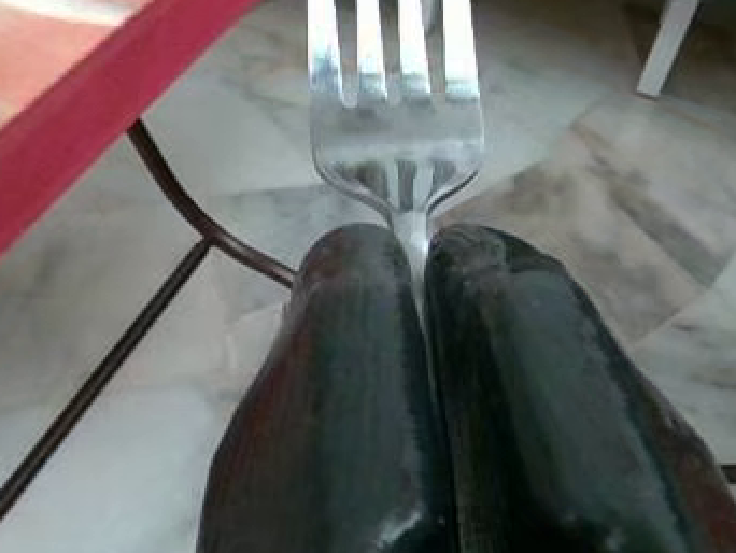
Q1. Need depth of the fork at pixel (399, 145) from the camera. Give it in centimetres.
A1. Around 11.6 cm.

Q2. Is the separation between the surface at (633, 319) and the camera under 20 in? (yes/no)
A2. No

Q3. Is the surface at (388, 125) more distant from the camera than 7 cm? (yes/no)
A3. Yes

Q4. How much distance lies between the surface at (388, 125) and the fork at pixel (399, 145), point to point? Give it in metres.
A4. Best guess: 0.004 m.

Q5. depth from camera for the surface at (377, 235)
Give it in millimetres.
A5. It's roughly 93 mm from the lens.

